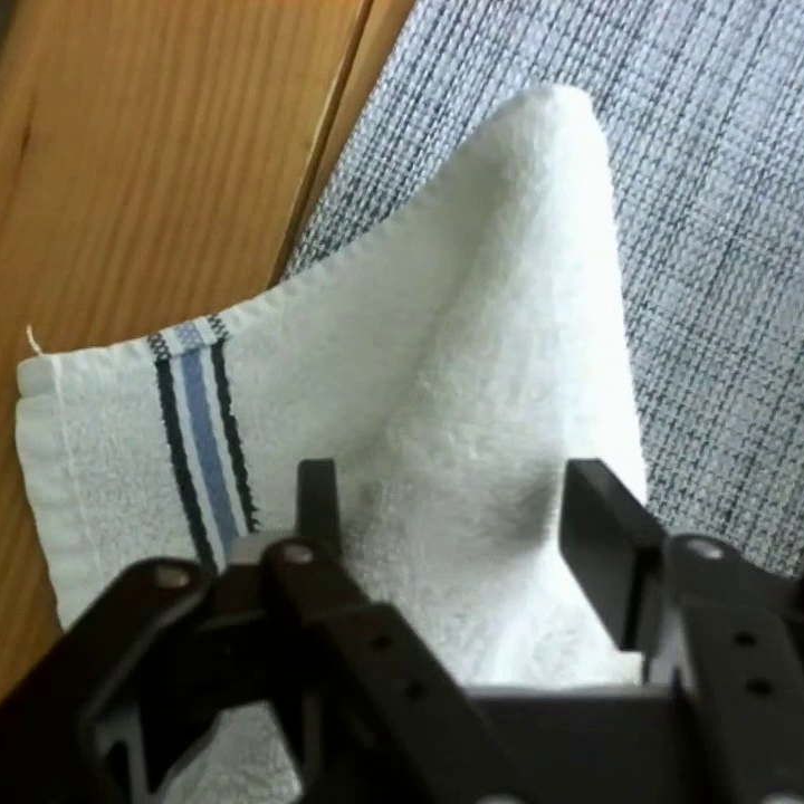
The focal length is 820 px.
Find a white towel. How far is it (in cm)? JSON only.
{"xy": [507, 403], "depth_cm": 16.6}
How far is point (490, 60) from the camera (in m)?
0.215
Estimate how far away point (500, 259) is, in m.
0.171
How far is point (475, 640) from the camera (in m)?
0.170
